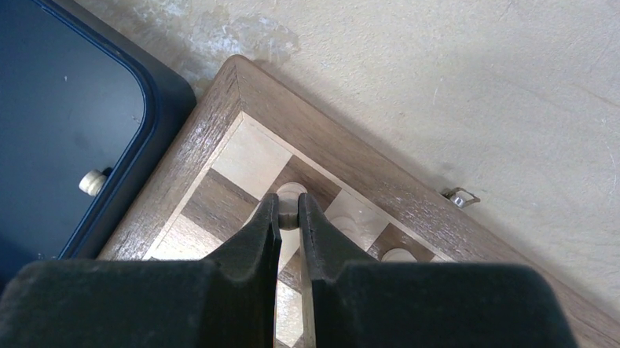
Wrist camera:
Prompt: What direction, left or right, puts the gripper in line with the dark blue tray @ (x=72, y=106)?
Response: left

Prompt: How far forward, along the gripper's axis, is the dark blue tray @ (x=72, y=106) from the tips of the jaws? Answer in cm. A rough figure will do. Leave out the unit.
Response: 7

